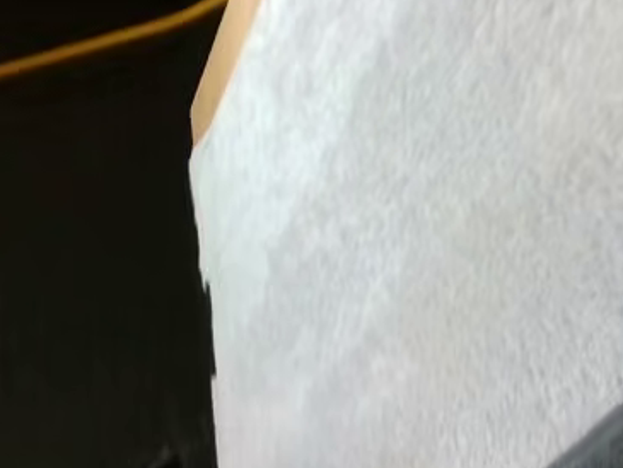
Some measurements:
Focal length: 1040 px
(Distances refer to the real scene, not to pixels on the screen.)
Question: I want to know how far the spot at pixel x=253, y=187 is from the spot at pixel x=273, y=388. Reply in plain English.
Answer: The distance separating the spot at pixel x=253, y=187 and the spot at pixel x=273, y=388 is roughly 0.125 metres.

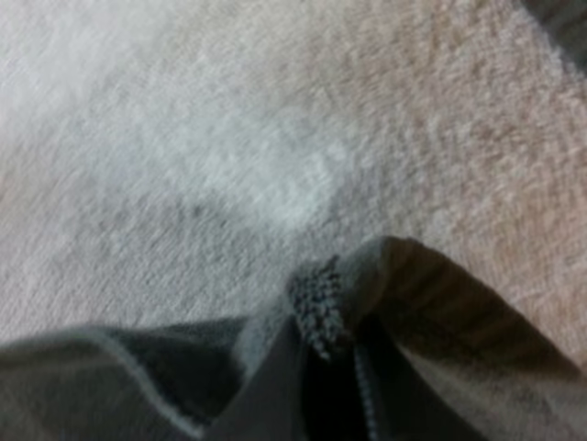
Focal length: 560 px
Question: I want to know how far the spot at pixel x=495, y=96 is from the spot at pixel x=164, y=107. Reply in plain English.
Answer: The distance separating the spot at pixel x=495, y=96 and the spot at pixel x=164, y=107 is roughly 0.132 metres.

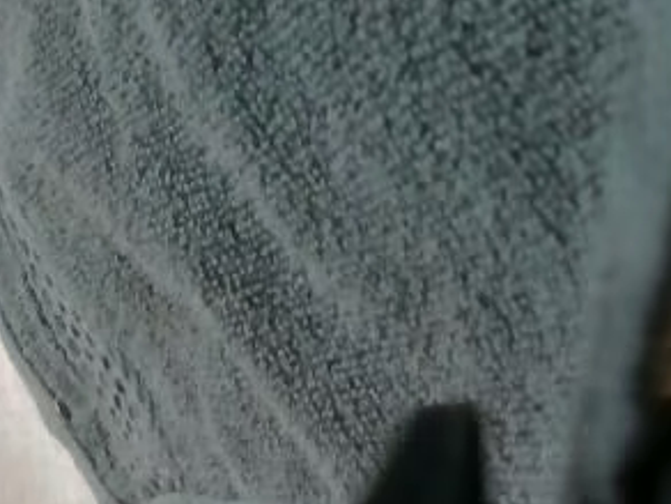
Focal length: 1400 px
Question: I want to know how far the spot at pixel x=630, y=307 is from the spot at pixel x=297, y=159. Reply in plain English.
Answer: The distance separating the spot at pixel x=630, y=307 and the spot at pixel x=297, y=159 is roughly 0.056 metres.

